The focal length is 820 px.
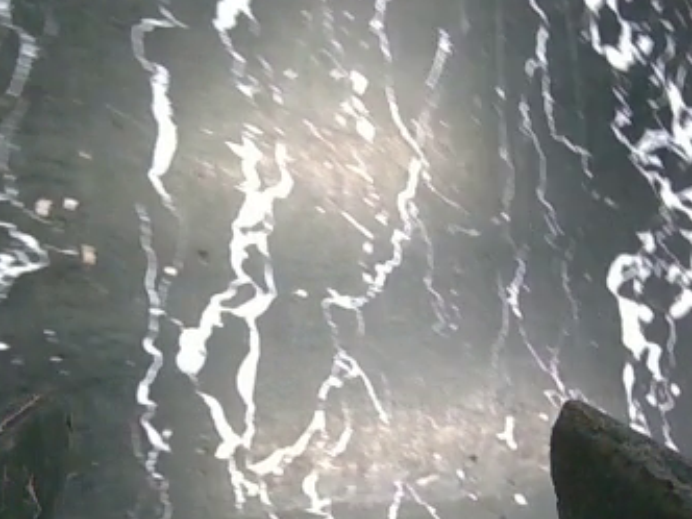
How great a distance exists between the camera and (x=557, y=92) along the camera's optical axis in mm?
406

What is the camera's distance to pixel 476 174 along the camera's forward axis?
399 mm

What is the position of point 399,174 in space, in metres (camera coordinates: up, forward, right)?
(0.040, 0.392, 0.025)

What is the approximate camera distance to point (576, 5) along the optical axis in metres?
0.408

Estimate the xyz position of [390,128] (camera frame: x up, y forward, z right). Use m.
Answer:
(0.061, 0.391, 0.021)

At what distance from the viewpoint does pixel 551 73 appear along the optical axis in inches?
15.97

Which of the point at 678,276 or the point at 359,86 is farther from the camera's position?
the point at 678,276

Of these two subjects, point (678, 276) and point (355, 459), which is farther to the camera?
point (678, 276)

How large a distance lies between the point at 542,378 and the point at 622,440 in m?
0.293

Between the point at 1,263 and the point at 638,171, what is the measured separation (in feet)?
1.008

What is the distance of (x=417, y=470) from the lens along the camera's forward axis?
1.290ft

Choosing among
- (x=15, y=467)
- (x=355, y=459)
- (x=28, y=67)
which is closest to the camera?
(x=15, y=467)

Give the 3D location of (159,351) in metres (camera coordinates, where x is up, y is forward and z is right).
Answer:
(-0.042, 0.371, -0.086)

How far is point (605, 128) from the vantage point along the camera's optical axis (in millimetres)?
411

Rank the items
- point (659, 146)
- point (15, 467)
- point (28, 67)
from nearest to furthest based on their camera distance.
point (15, 467), point (28, 67), point (659, 146)

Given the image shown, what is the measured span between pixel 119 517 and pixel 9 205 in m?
0.150

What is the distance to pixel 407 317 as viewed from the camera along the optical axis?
39.2cm

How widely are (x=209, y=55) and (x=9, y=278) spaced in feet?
0.441

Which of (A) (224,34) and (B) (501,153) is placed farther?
(B) (501,153)

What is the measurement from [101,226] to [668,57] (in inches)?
11.31

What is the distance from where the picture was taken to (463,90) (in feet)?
1.303

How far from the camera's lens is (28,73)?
360 mm

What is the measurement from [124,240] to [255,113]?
0.273ft
